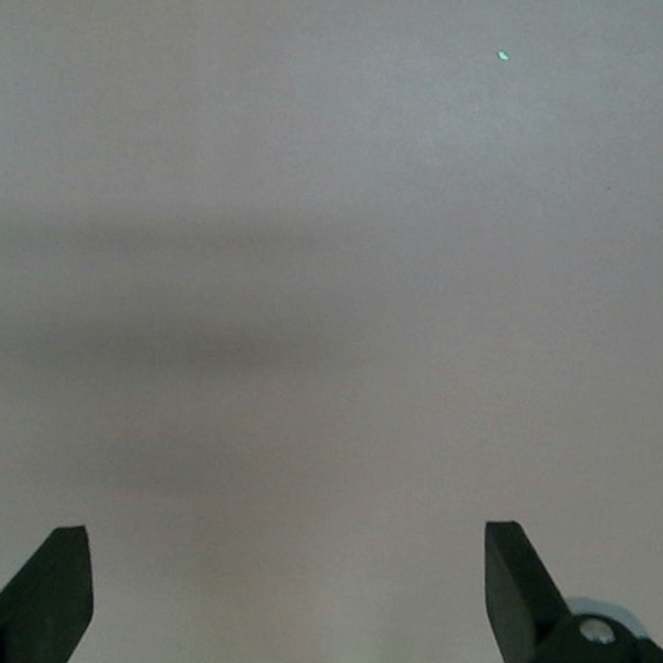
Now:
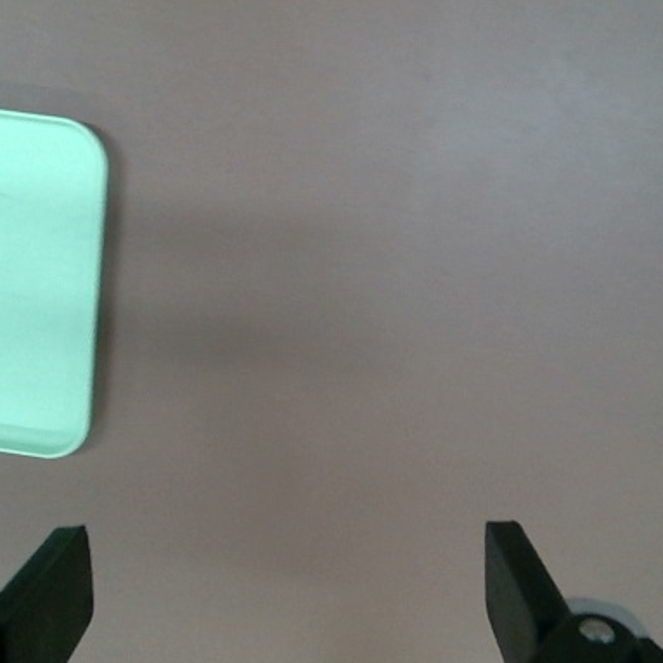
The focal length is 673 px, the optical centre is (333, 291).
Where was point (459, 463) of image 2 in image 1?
[271, 394]
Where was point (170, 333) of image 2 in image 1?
[7, 306]
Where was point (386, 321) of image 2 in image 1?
[189, 276]
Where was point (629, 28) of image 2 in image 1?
[356, 4]
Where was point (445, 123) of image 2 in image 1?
[213, 101]
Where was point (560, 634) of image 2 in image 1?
on the gripper
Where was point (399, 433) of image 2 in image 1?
[215, 374]
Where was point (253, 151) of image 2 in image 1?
[54, 141]
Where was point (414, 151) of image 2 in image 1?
[190, 128]
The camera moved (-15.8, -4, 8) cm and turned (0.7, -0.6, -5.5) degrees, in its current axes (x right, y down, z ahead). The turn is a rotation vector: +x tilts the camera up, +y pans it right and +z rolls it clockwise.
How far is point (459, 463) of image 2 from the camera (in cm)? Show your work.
In image 1: (271, 394)
Lens distortion: small
Without the rotation = (271, 394) rotated by (-0.7, 0.6, 5.5) degrees = (268, 396)
Shift in x = 268 - 459 = -191 px
Pixels from centre = 268 - 333 = -65 px
Depth = (focal length * move right - pixels from centre * move ahead) / shift = (673 * (-15.8) - (-65) * 8) / (-191) = (-10633.4 - (-520)) / (-191) = -10113.4 / (-191) = 52.9 cm
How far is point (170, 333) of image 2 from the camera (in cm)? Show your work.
In image 1: (7, 306)
Lens distortion: small
Without the rotation = (7, 306) rotated by (-0.7, 0.6, 5.5) degrees = (15, 283)
Shift in x = 15 - 170 = -155 px
Pixels from centre = 15 - 333 = -318 px
Depth = (focal length * move right - pixels from centre * move ahead) / shift = (673 * (-15.8) - (-318) * 8) / (-155) = (-10633.4 - (-2544)) / (-155) = -8089.4 / (-155) = 52.2 cm
